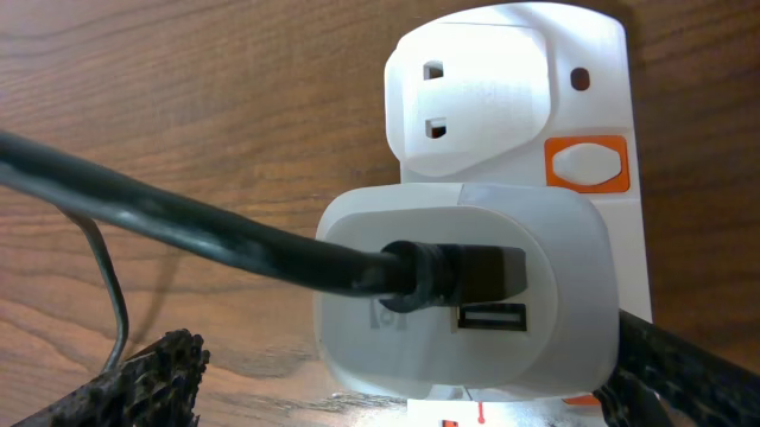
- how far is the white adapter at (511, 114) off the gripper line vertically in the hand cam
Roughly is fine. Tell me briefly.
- About 52 millimetres up.
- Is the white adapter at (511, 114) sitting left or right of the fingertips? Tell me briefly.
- Going by the photo, right.
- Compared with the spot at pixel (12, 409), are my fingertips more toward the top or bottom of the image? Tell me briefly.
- The fingertips are nearer the top of the image than the spot at pixel (12, 409).
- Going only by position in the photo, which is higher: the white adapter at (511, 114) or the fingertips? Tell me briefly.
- In the photo, the white adapter at (511, 114) appears higher than the fingertips.
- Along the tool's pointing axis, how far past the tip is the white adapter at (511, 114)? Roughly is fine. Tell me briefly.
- Roughly 36 millimetres.
